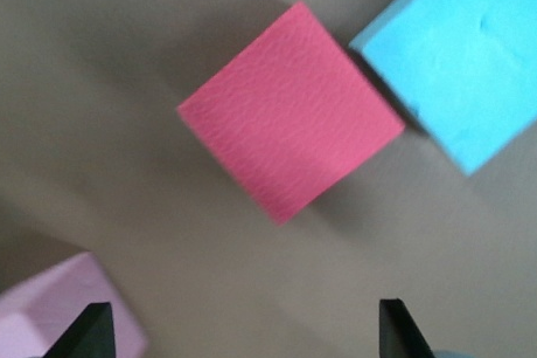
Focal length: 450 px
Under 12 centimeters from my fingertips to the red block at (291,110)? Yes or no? Yes.
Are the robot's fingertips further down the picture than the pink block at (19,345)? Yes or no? No.
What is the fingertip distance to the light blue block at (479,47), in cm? 12.1 centimeters from the fingertips.
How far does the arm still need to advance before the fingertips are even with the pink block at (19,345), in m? Estimated 0.026 meters.
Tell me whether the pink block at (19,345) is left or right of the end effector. Left, judging by the image.
